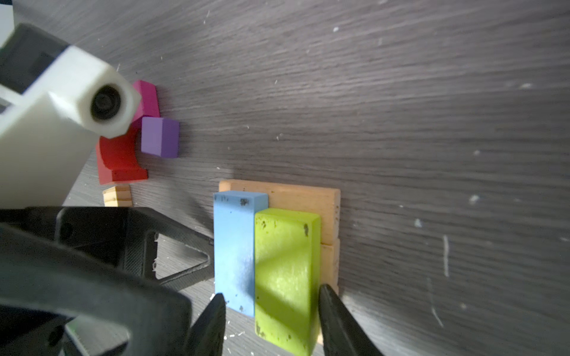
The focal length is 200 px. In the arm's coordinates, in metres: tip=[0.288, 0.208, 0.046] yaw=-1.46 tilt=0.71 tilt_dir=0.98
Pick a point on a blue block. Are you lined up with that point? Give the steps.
Blue block: pixel (234, 240)
Spot straight below the gripper: (272, 291)
Gap right in the image ≈ -0.024 m
Gap up in the image ≈ 0.019 m
Image right, in the arm's axes = (cos(yaw), sin(yaw)) = (cos(-1.46), sin(-1.46)) = (0.111, -0.994)
Image up, in the arm's axes = (-sin(yaw), cos(yaw)) = (0.994, 0.111)
Move = gap right × image right + gap up × image up = -0.024 × (0.111, -0.994) + 0.019 × (0.994, 0.111) = (0.016, 0.026) m
Target = tip + move = (0.288, 0.208) + (0.016, 0.026) = (0.304, 0.234) m
Length of the move = √(0.016² + 0.026²) = 0.031 m
Lined up (within 0.02 m)? 0.031 ≥ 0.02, so no
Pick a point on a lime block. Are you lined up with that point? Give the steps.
Lime block: pixel (287, 261)
Spot straight below the gripper: (272, 291)
Gap right in the image ≈ 0.008 m
Gap up in the image ≈ 0.015 m
Image right, in the arm's axes = (cos(yaw), sin(yaw)) = (cos(-1.46), sin(-1.46)) = (0.111, -0.994)
Image up, in the arm's axes = (-sin(yaw), cos(yaw)) = (0.994, 0.111)
Move = gap right × image right + gap up × image up = 0.008 × (0.111, -0.994) + 0.015 × (0.994, 0.111) = (0.016, -0.006) m
Target = tip + move = (0.288, 0.208) + (0.016, -0.006) = (0.304, 0.202) m
Length of the move = √(0.016² + (-0.006)²) = 0.017 m
Lined up (within 0.02 m)? 0.017 < 0.02, so yes
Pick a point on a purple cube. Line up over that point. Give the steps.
Purple cube: pixel (160, 136)
Spot straight below the gripper: (272, 291)
Gap right in the image ≈ -0.109 m
Gap up in the image ≈ 0.080 m
Image right, in the arm's axes = (cos(yaw), sin(yaw)) = (cos(-1.46), sin(-1.46)) = (0.111, -0.994)
Image up, in the arm's axes = (-sin(yaw), cos(yaw)) = (0.994, 0.111)
Move = gap right × image right + gap up × image up = -0.109 × (0.111, -0.994) + 0.080 × (0.994, 0.111) = (0.067, 0.117) m
Target = tip + move = (0.288, 0.208) + (0.067, 0.117) = (0.355, 0.325) m
Length of the move = √(0.067² + 0.117²) = 0.135 m
Lined up before the move (within 0.02 m)? 0.135 ≥ 0.02, so no
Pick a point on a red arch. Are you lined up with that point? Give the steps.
Red arch: pixel (118, 160)
Spot straight below the gripper: (272, 291)
Gap right in the image ≈ -0.176 m
Gap up in the image ≈ 0.064 m
Image right, in the arm's axes = (cos(yaw), sin(yaw)) = (cos(-1.46), sin(-1.46)) = (0.111, -0.994)
Image up, in the arm's axes = (-sin(yaw), cos(yaw)) = (0.994, 0.111)
Move = gap right × image right + gap up × image up = -0.176 × (0.111, -0.994) + 0.064 × (0.994, 0.111) = (0.044, 0.182) m
Target = tip + move = (0.288, 0.208) + (0.044, 0.182) = (0.332, 0.390) m
Length of the move = √(0.044² + 0.182²) = 0.187 m
Lined up (within 0.02 m)? 0.187 ≥ 0.02, so no
